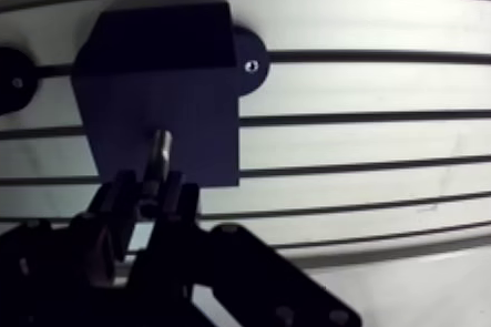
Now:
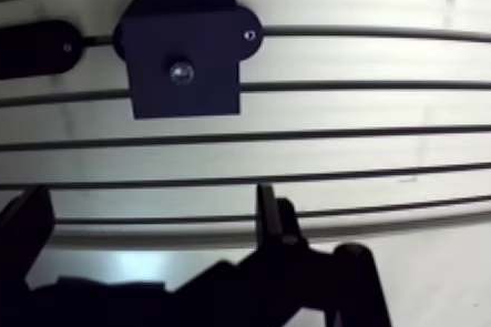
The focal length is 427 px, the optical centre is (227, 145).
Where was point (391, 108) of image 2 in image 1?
[418, 139]
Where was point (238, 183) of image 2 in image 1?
[230, 218]
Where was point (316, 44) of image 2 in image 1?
[335, 72]
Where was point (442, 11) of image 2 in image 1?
out of view
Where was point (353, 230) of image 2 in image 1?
[362, 256]
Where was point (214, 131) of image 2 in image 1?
hidden
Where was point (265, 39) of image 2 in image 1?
[272, 66]
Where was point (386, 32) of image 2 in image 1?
[422, 55]
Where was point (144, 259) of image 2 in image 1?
hidden
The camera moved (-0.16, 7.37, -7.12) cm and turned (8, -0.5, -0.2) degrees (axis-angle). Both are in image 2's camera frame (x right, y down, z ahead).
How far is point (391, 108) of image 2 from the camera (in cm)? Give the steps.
In image 1: (418, 139)
Lens distortion: too large to triangulate
Estimated depth: about 37.4 cm
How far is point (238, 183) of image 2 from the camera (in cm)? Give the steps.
In image 1: (230, 218)
Lens distortion: small
Without the rotation = (230, 218) rotated by (-8, 0.5, 0.2) degrees = (234, 281)
Parallax in y = 281 - 183 = 98 px
Pixels from centre = 281 - 145 = 136 px
Depth = (focal length * move down - pixels from centre * move ahead) / parallax = (427 * 7.37 - 136 * (-7.12)) / 98 = (3146.99 - (-968.32)) / 98 = 4115.31 / 98 = 42.0 cm
